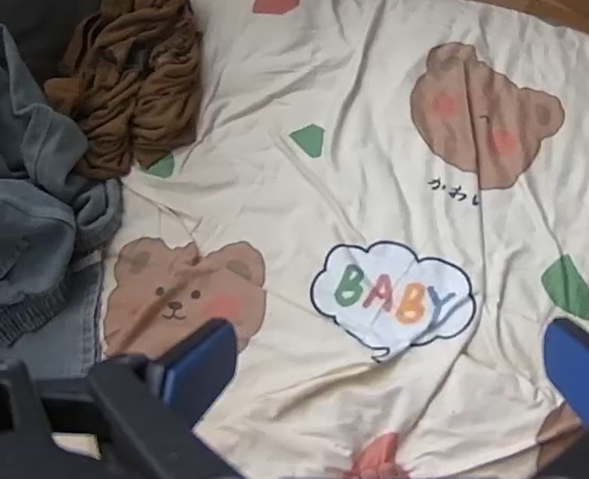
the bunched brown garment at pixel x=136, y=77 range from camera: 0.721 m
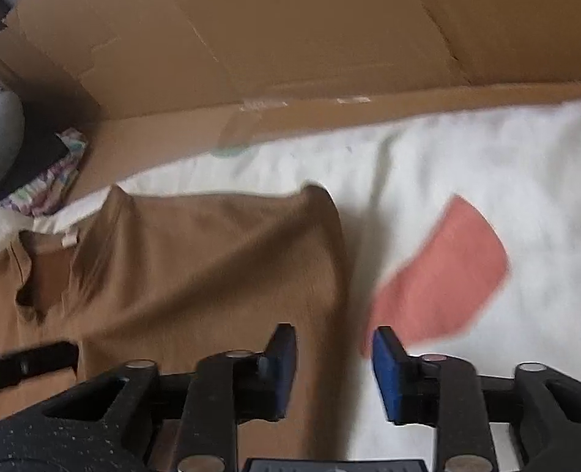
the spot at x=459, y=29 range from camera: 0.217 m
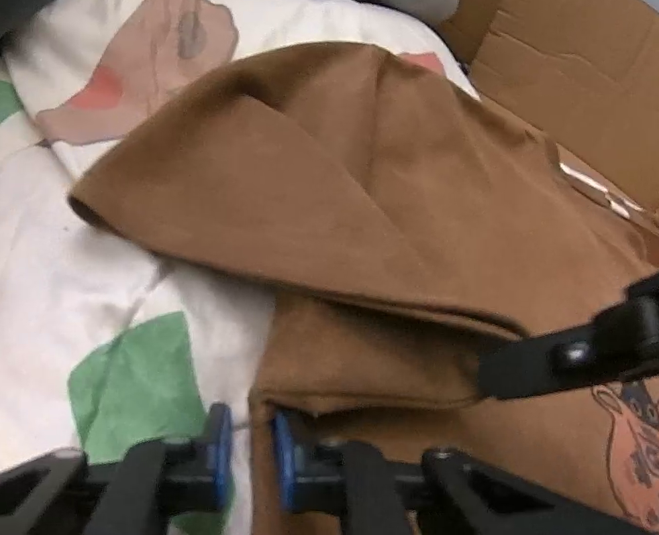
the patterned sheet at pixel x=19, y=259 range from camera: 0.155 m
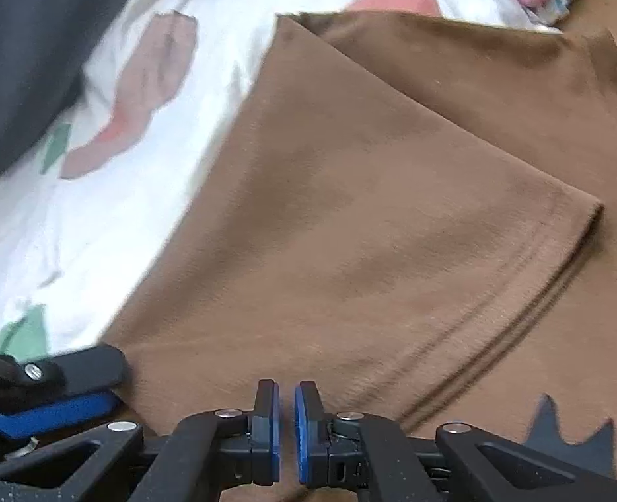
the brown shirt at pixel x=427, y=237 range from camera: 0.211 m
